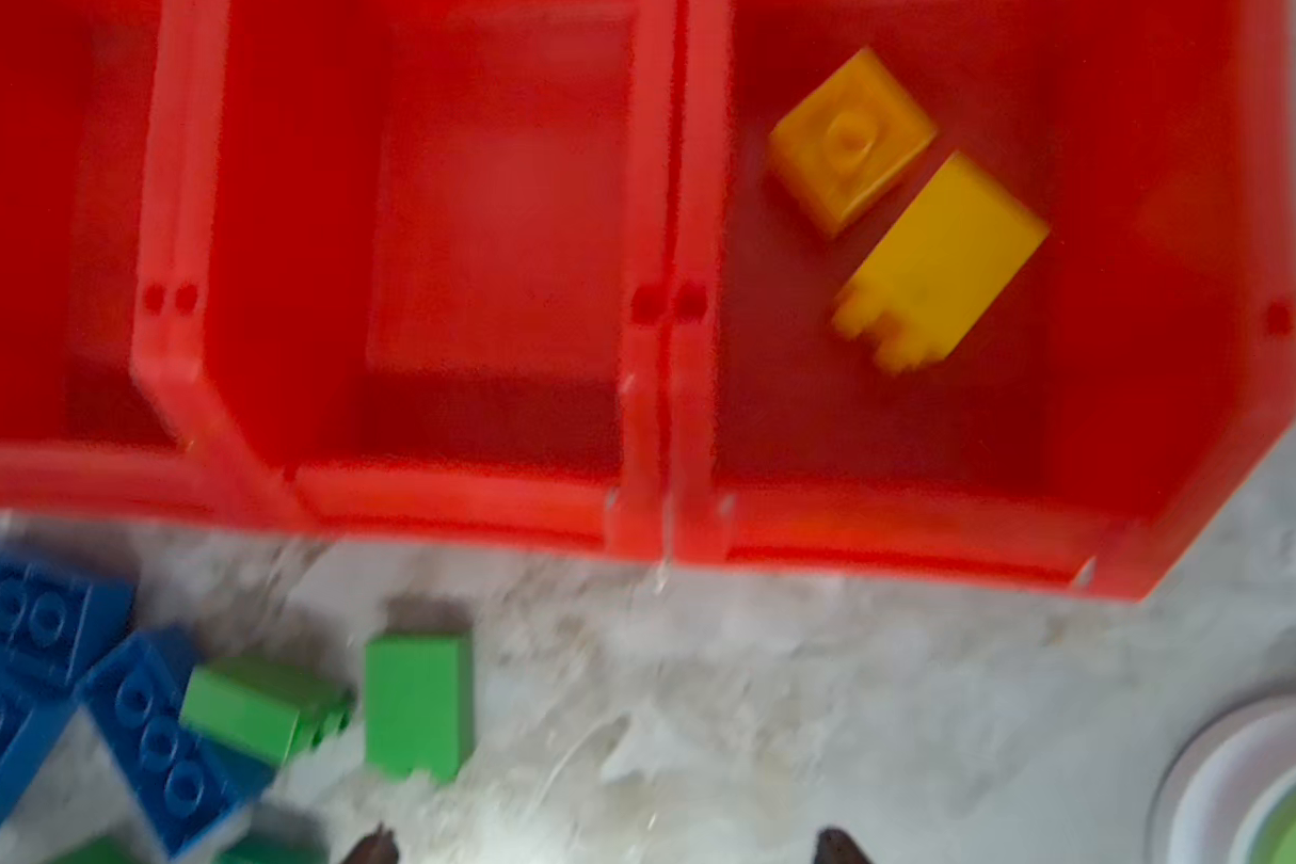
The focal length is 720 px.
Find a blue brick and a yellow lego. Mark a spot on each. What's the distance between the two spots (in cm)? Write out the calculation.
Blue brick: at (196, 782), depth ≈ 23.2 cm
Yellow lego: at (858, 129), depth ≈ 19.8 cm
Offset across the image ≈ 27.3 cm
Depth offset = 23.2 - 19.8 = 3.4 cm
Distance = sqrt(offset across the image^2 + depth offset^2) = sqrt(27.3^2 + 3.4^2) = 27.5 cm
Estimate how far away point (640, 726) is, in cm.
23.0
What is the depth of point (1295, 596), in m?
0.202
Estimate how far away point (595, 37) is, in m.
0.238
